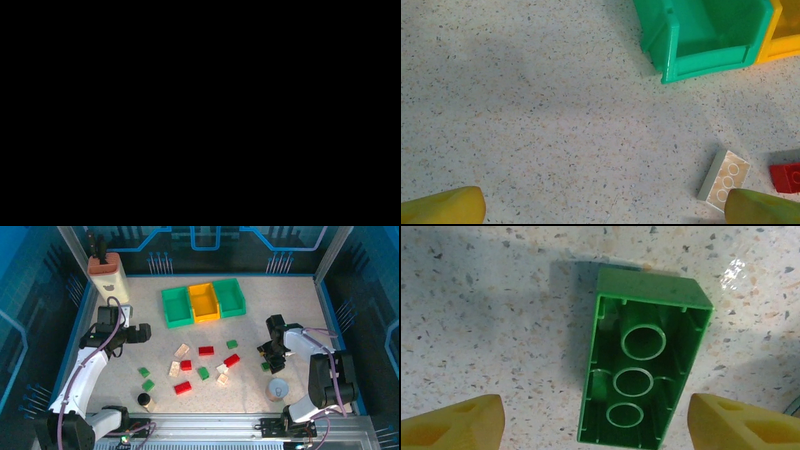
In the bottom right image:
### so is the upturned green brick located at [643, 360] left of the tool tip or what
no

